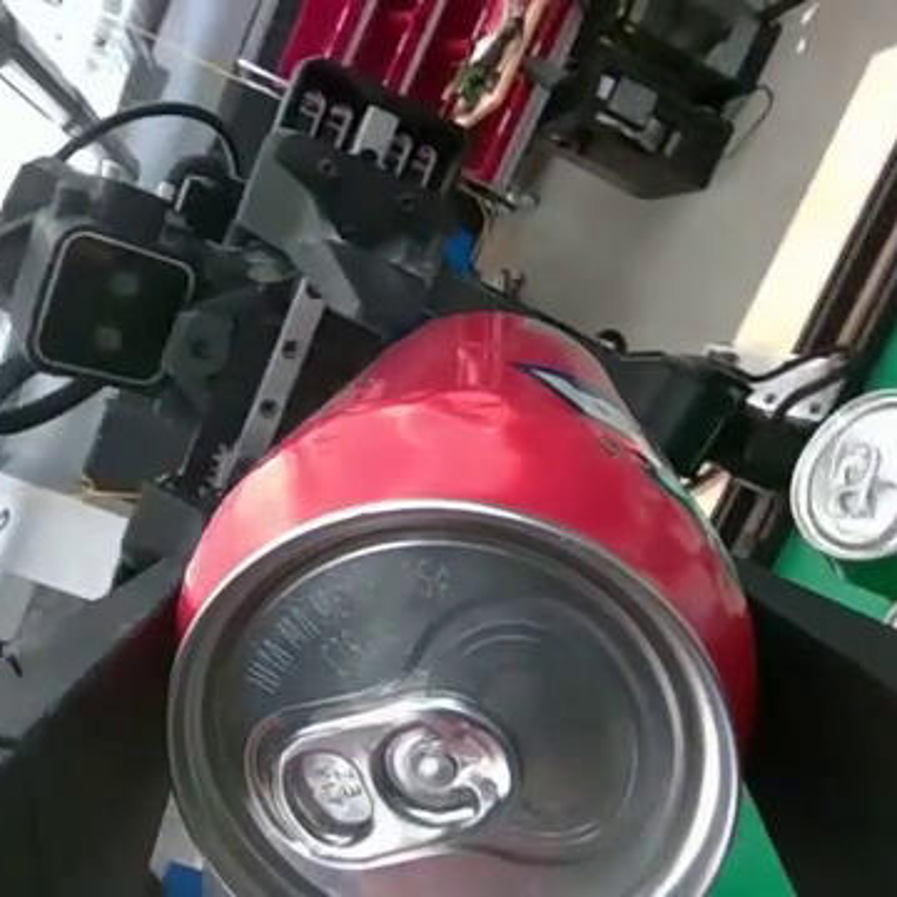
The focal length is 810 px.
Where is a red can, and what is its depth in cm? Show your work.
Position in the image: (464, 708)
Edges: (183, 605), (743, 605)
Size in the image = 743 - 183 = 560 px
Actual size ~ 5.8 cm
Distance from the camera = focal length * actual size / size in the image = 810 * 5.8 / 560 = 8.4 cm
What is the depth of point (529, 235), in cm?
421.6
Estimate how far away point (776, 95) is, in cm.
247.0
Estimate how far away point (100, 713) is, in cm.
7.2
